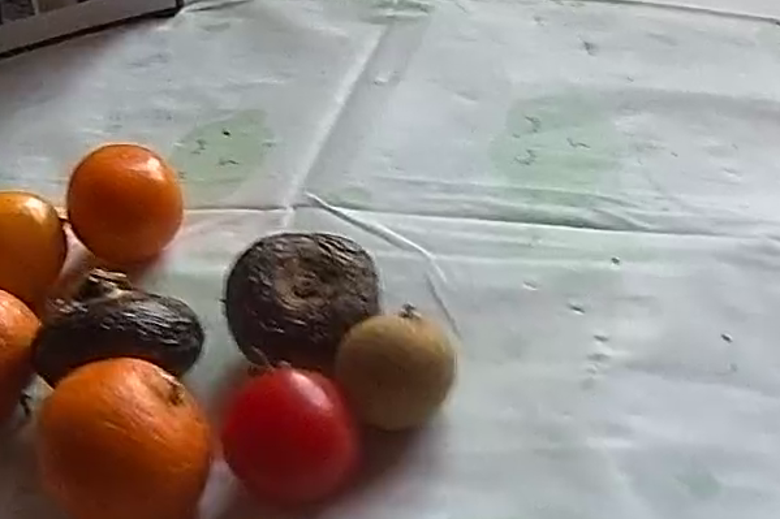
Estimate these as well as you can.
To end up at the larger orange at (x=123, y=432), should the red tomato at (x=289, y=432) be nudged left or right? left
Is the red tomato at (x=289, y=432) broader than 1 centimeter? yes
